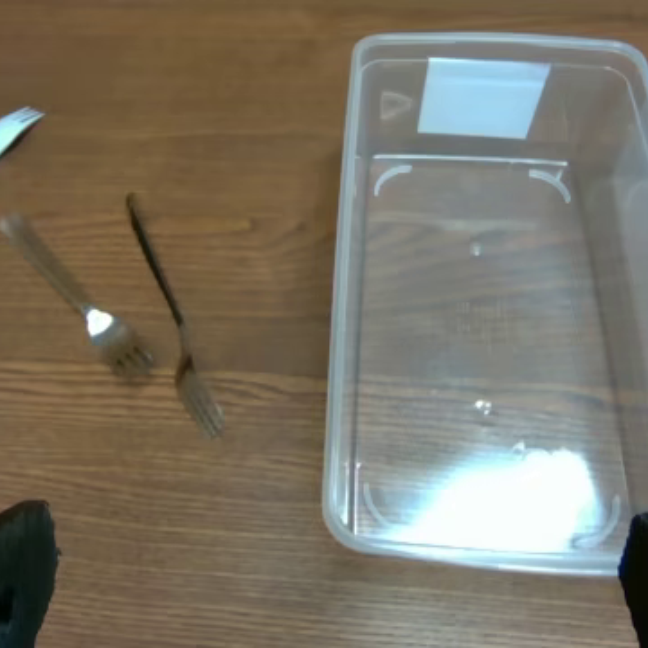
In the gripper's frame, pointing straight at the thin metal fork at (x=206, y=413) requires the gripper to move down.
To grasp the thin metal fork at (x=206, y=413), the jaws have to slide left.
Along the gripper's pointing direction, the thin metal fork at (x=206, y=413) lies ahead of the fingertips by 23 cm.
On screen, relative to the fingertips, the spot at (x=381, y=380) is higher.
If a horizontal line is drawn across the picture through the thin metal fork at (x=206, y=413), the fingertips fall below it.
